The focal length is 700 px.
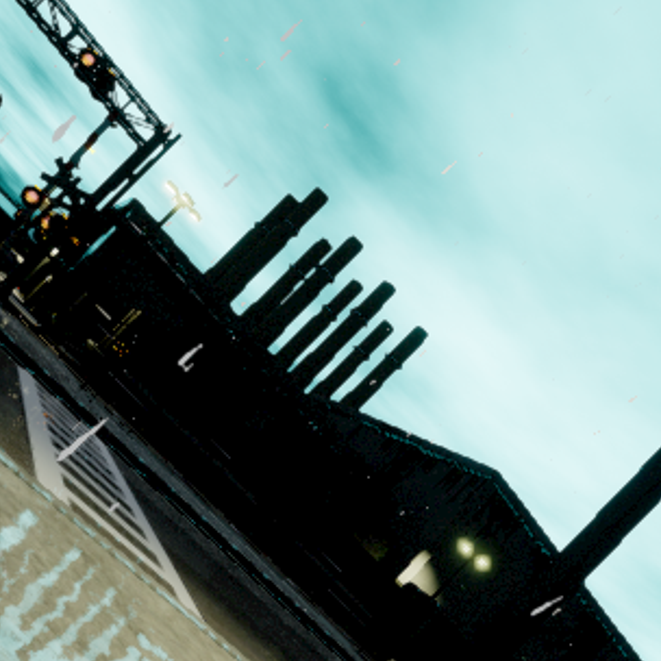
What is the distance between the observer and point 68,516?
5683 millimetres

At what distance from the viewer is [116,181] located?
84.7 feet

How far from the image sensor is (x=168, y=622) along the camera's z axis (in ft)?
18.0

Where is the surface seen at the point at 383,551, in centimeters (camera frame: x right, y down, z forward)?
(385, 1677, 5120)

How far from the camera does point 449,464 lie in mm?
57087

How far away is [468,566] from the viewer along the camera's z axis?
5270 centimetres

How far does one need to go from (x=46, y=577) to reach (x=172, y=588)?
16.0 ft

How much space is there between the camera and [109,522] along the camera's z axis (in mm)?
8644

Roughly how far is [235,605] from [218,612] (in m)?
2.24

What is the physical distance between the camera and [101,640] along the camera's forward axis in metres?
3.78

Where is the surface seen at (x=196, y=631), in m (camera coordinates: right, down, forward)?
(-1.27, 2.86, 6.11)

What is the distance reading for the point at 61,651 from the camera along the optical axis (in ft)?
10.4

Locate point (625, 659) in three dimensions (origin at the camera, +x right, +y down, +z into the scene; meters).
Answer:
(25.80, 29.45, 61.43)

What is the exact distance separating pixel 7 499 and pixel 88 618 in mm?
1265

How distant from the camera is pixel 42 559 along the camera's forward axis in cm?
415
